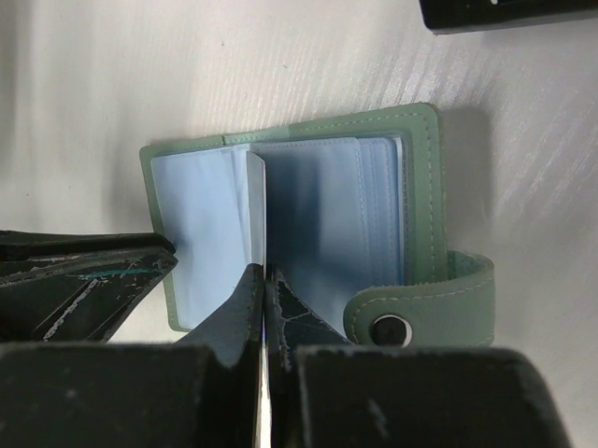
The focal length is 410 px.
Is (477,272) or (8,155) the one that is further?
(8,155)

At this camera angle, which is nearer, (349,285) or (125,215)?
(349,285)

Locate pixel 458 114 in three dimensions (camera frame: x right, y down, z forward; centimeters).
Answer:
(4.9, -3.4, 12.8)

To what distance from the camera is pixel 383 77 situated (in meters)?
0.14

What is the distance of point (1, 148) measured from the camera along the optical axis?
315 mm

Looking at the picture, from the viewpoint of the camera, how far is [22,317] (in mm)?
170

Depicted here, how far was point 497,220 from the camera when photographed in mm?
129

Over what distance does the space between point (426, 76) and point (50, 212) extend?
0.921 feet

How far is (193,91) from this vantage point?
186 millimetres

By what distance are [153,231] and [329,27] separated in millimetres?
138

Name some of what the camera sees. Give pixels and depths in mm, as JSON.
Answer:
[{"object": "card holder", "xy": [421, 187], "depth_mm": 131}]

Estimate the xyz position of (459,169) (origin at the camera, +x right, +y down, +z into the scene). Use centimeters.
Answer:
(5.0, -1.7, 13.1)

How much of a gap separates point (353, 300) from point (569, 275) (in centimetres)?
6.3

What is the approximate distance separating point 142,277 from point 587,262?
0.17 m

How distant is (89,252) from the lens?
0.18 m

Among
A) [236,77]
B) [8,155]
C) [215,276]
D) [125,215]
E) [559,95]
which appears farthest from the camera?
[8,155]

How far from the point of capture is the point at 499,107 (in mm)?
122

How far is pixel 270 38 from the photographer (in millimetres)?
158
